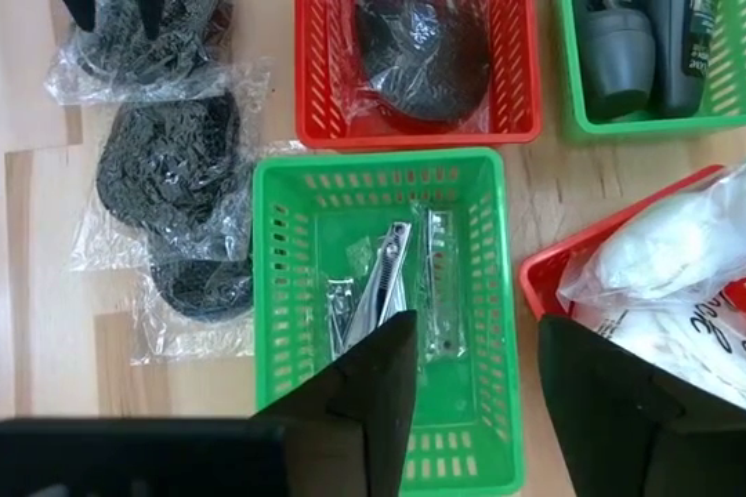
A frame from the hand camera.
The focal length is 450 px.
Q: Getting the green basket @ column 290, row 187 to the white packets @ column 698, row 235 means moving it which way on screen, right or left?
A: right
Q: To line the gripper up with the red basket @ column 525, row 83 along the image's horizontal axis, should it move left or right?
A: right
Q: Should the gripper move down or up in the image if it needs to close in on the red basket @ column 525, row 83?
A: up
